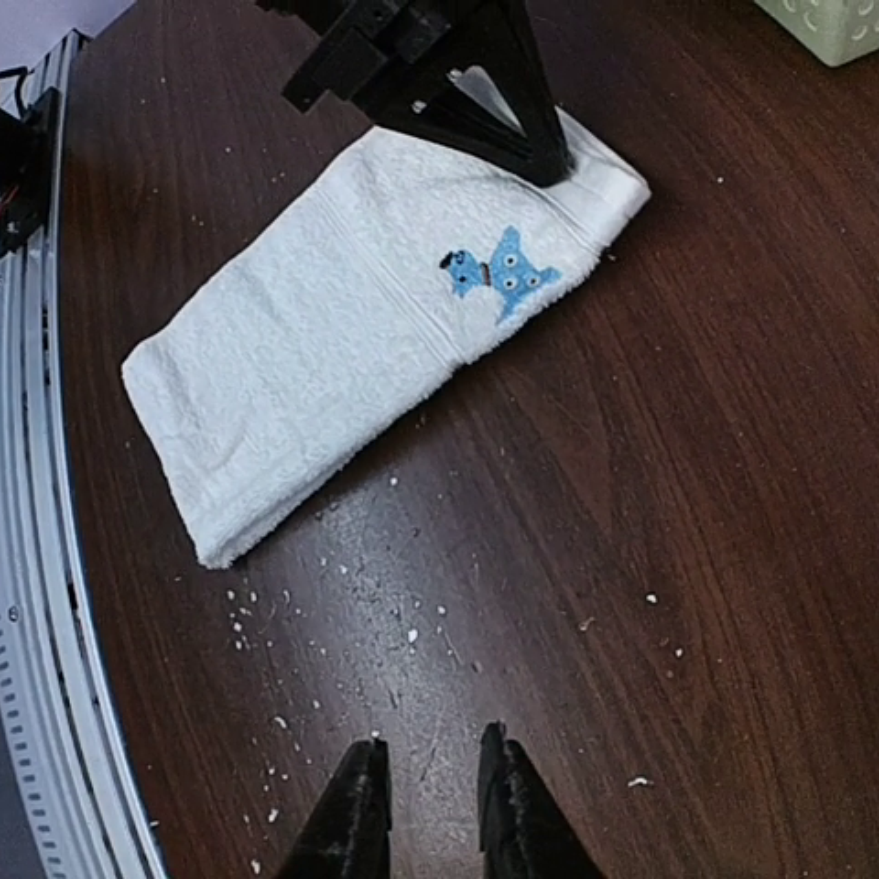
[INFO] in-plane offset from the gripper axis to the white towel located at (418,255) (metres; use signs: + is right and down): -0.005, -0.054
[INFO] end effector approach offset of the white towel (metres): 0.201
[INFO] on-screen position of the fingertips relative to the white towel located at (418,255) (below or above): below
